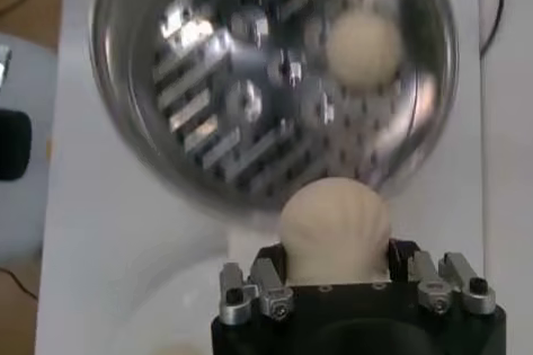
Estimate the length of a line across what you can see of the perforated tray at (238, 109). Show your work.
True size ≈ 28.3 cm
Edge pixels: (97, 82), (456, 82)
Size in the image = 456 − 97 = 359 px
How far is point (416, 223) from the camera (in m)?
0.546
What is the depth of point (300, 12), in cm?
37.8
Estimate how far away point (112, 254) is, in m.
0.460
